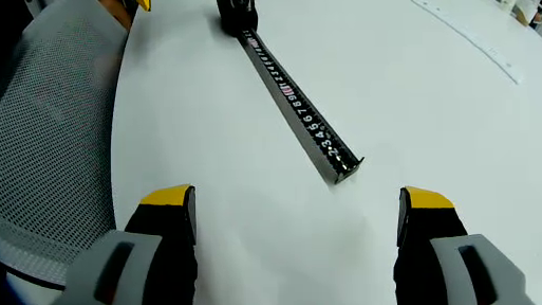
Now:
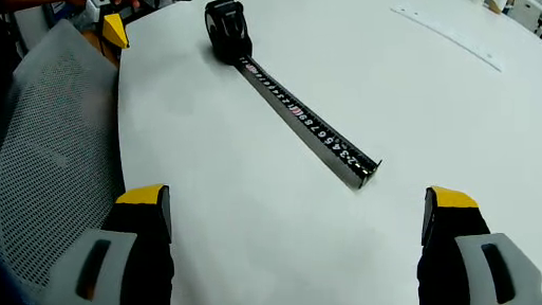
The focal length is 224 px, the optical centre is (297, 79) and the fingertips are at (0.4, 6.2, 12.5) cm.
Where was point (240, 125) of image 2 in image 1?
[230, 98]
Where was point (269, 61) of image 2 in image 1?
[273, 37]
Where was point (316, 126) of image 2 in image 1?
[303, 109]
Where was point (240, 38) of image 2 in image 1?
[246, 11]
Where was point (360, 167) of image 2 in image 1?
[340, 161]
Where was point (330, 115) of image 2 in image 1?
[320, 100]
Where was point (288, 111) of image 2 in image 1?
[279, 90]
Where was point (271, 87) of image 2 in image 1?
[267, 63]
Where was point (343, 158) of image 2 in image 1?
[324, 148]
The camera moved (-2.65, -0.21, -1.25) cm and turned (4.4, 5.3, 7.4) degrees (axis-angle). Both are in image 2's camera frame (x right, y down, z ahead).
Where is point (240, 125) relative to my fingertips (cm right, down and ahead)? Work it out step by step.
Match in image 1: (230, 98)
Lens distortion: small
Corrected for the turn = (230, 98) rotated by (-4.4, -5.3, -7.4) degrees = (210, 127)
Parallax in x = 210 − 240 = -30 px
Pixels from centre = 210 − 297 = -87 px
Depth = (focal length × move right − pixels from centre × move ahead) / parallax = (224 × (-2.65) − (-87) × (-1.25)) / (-30) = (-593.6 − 108.75) / (-30) = -702.35 / (-30) = 23.4 cm
Right of the camera ≈ -6.2 cm
Down from the camera ≈ 5.0 cm
From the fingertips = (right, down, depth) − fingertips = (-6.2, 5.0, 23.4) − (0.4, 6.2, 12.5) = (-6.6, -1.2, 10.9) cm
Would the fingertips close on that exact spot? no
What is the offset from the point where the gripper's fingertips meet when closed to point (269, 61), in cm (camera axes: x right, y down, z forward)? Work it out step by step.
Match in image 1: (273, 37)
Lens distortion: small
Corrected for the turn = (273, 37) rotated by (-4.4, -5.3, -7.4) degrees = (248, 59)
Parallax in x = 248 − 269 = -21 px
Pixels from centre = 248 − 297 = -49 px
Depth = (focal length × move right − pixels from centre × move ahead) / parallax = (224 × (-2.65) − (-49) × (-1.25)) / (-21) = (-593.6 − 61.25) / (-21) = -654.85 / (-21) = 31.2 cm
Right of the camera = (x − centre x) × depth / focal length = (269 − 297) × 31.2 / 224 = -3.9 cm
Down from the camera = (y − centre y) × depth / focal length = (61 − 79) × 31.2 / 224 = -2.5 cm
From the fingertips = (right, down, depth) − fingertips = (-3.9, -2.5, 31.2) − (0.4, 6.2, 12.5) = (-4.3, -8.7, 18.7) cm
Would the fingertips close on that exact spot? no
